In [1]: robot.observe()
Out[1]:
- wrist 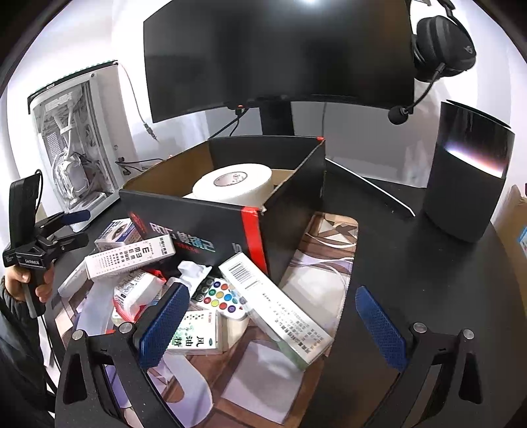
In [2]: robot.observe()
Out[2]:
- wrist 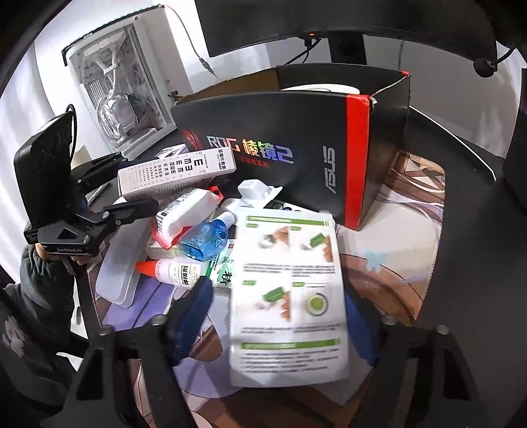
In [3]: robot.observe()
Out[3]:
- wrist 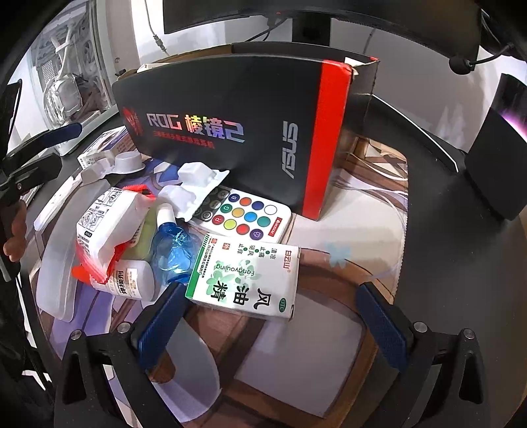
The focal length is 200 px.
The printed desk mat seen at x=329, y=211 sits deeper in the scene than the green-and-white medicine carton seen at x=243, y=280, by 0.050 m.
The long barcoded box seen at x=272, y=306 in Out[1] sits 0.128 m from the camera.
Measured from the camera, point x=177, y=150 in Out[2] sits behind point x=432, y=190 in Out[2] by 0.120 m.
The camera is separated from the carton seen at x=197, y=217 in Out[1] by 0.168 m.
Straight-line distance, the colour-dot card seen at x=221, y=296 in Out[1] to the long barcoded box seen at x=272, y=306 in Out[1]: 0.095 m.
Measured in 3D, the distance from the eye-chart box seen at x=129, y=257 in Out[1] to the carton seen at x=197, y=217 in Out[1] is 0.094 m.
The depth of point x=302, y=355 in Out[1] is 0.102 m.
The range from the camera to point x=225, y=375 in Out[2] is 0.106 m.
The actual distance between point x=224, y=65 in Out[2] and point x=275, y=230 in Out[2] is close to 0.883 m.
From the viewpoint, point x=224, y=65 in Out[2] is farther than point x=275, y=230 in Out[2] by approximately 0.515 m.
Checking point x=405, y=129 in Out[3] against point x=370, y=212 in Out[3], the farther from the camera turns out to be point x=405, y=129 in Out[3].
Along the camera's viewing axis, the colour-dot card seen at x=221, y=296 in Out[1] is 0.202 m out.
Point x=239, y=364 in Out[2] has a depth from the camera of 0.079 m.
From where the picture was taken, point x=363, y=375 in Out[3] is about 0.086 m away.
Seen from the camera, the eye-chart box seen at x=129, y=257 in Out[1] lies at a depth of 0.171 m.
